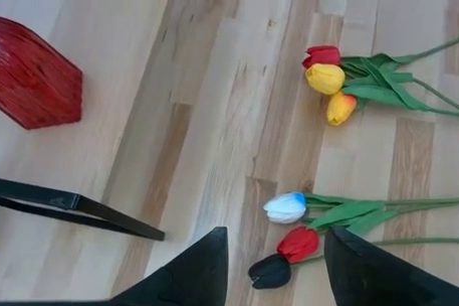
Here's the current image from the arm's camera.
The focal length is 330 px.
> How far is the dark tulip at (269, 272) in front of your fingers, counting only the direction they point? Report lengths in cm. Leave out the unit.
19.6
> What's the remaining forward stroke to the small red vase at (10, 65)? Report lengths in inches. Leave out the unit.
5.7
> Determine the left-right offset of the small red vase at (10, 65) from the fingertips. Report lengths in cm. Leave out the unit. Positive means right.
-18.1
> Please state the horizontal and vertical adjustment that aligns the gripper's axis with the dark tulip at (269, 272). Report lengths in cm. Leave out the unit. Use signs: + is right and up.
[1.0, -14.9]
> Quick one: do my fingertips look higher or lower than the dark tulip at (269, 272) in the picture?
higher
